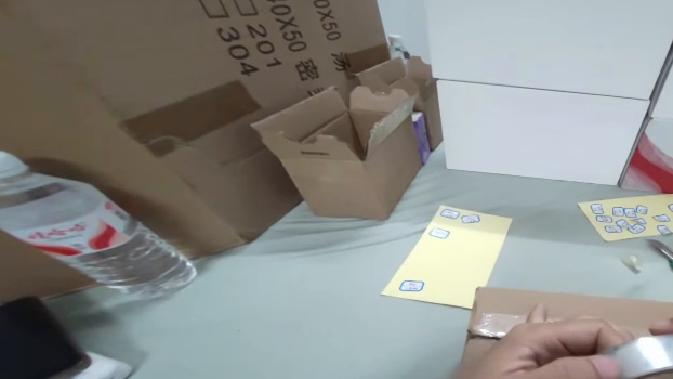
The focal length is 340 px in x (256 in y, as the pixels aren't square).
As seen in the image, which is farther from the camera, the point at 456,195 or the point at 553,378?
the point at 456,195

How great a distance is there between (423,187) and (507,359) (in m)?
0.52

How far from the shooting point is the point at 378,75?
711mm

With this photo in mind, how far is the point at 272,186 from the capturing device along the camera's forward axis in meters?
0.65

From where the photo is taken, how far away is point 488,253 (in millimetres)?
455

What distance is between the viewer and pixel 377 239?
537 mm

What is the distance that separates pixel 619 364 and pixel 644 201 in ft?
1.74

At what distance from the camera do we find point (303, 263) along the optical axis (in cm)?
53.8

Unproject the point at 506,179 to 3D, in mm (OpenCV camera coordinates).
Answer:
(297, -33, 621)

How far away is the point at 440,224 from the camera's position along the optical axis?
52.5 cm

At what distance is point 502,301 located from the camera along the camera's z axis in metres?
0.23

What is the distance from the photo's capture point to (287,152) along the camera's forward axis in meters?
0.53

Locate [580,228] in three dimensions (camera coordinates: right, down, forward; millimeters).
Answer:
(345, 77, 441)

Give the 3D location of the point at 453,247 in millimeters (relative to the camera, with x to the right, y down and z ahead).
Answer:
(146, 109, 481)

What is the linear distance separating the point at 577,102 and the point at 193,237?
99.7 centimetres

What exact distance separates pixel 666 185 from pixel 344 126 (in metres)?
0.61

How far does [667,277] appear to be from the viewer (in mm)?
314

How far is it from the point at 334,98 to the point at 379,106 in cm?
6.8

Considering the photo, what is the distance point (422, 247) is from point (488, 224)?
0.11 meters
